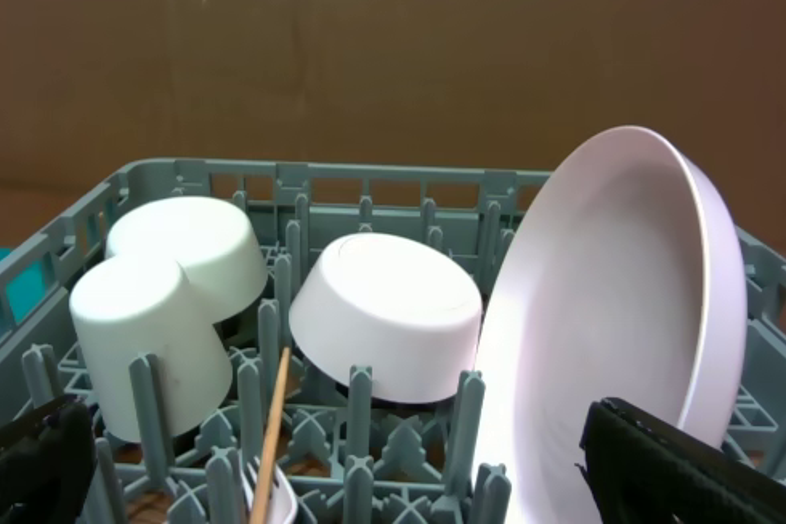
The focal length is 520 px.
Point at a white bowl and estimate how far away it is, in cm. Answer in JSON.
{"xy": [387, 305], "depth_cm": 27.5}
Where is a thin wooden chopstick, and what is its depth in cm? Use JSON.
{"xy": [263, 492], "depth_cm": 23.5}
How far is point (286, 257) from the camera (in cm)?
33.7
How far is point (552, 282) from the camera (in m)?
0.29
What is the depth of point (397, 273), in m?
0.30
